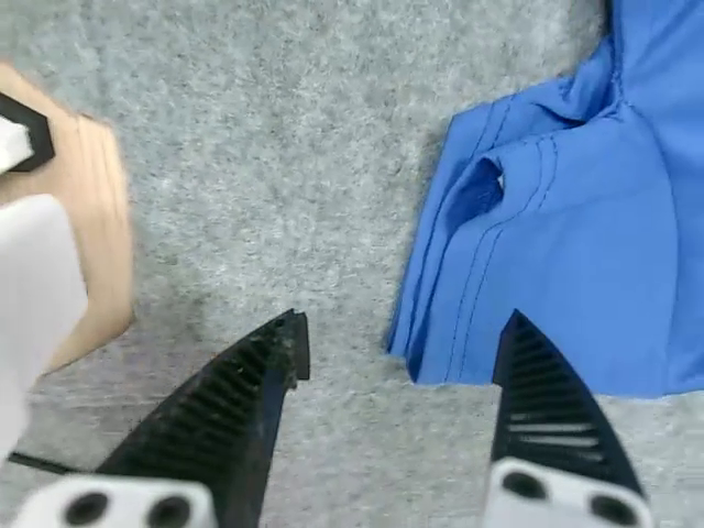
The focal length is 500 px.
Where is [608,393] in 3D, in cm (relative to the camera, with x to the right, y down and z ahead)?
(10.9, 5.6, 20.7)

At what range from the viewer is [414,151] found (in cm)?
17.2

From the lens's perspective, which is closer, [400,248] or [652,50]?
[652,50]

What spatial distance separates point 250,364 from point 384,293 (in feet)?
0.309

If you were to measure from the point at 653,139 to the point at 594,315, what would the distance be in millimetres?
71

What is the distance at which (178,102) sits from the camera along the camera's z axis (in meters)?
0.160

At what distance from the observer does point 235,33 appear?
0.152 meters

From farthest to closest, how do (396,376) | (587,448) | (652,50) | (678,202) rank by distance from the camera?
(396,376), (678,202), (652,50), (587,448)

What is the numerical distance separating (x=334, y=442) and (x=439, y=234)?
0.113 metres

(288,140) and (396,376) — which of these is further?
(396,376)

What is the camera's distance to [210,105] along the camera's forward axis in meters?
0.161

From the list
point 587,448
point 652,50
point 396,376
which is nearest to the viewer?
point 587,448

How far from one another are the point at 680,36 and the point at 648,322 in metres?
0.107

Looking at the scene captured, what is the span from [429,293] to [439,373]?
3.3cm

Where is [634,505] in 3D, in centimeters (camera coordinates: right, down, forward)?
(4.2, 3.6, 7.2)

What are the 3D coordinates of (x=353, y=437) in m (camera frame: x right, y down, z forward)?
(0.004, 0.083, 0.231)

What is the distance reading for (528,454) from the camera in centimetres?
8.3

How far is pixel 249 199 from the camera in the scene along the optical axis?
0.577ft

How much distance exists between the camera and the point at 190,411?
0.306 ft

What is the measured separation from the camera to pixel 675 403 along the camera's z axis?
0.234 m

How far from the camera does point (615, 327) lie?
0.200 meters

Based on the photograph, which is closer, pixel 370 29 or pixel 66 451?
pixel 370 29

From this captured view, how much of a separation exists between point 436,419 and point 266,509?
9.7cm
